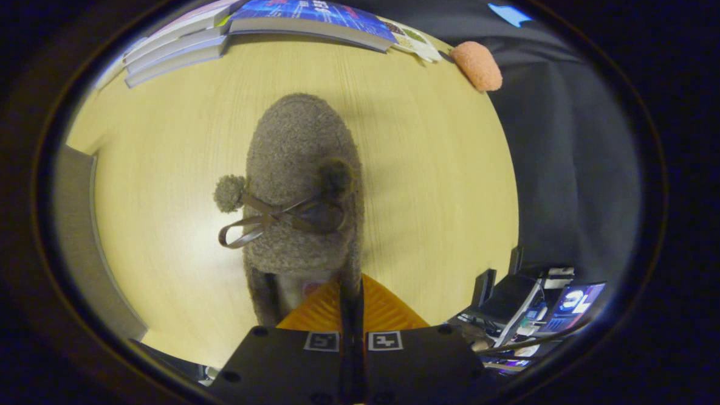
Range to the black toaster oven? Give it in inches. I don't see the black toaster oven anywhere in the frame.
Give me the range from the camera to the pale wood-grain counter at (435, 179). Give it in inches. The pale wood-grain counter at (435, 179) sits about 10.0 inches away.
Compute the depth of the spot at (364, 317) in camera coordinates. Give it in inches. Roughly 3.3 inches from the viewpoint.
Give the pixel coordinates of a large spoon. No large spoon in view, so I can't say.
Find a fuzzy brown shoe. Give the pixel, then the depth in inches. (301, 179), 3.7 inches
